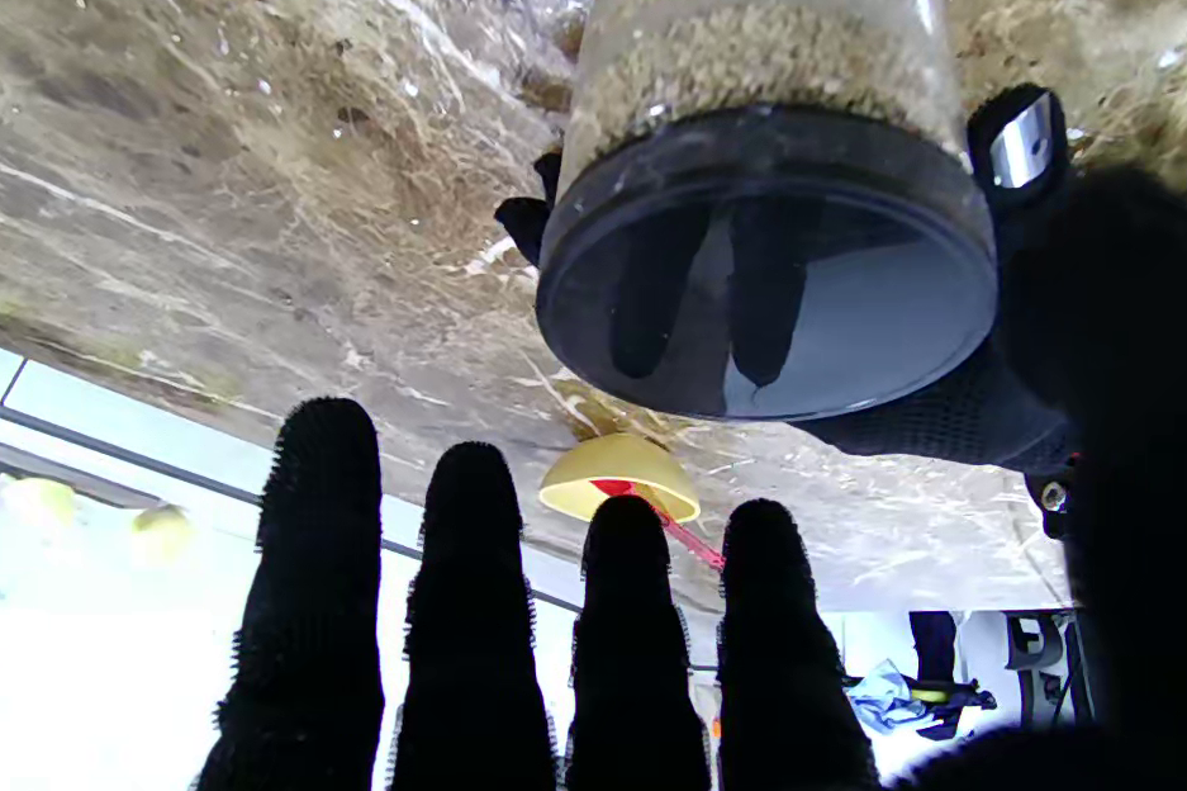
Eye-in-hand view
the dark round lid @ [768, 265] real width (mm):
77
